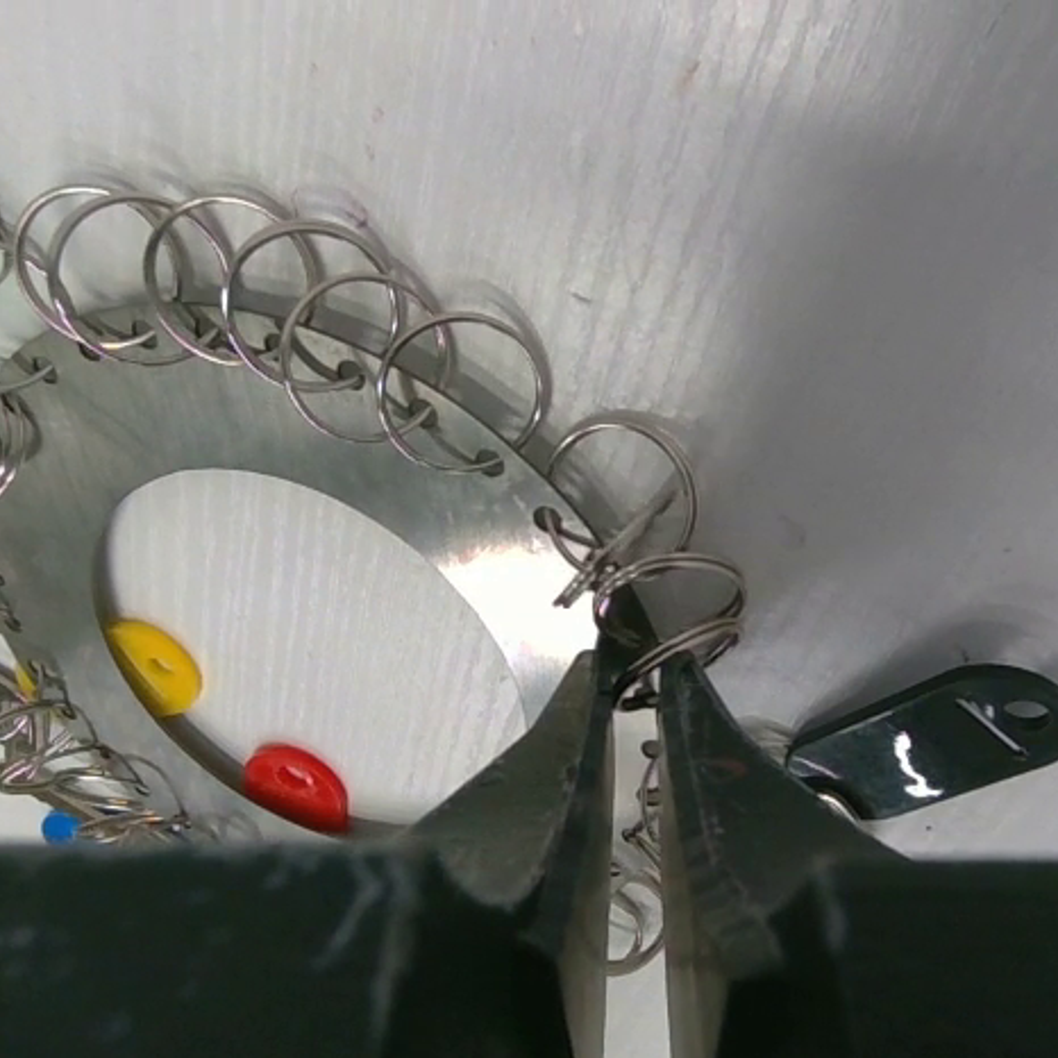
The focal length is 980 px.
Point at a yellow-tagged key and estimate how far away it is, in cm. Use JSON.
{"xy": [153, 659], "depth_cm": 19.1}
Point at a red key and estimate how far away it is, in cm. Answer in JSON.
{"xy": [294, 784], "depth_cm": 20.1}
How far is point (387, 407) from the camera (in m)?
0.141
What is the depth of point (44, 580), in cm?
18.4
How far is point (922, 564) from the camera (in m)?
0.136
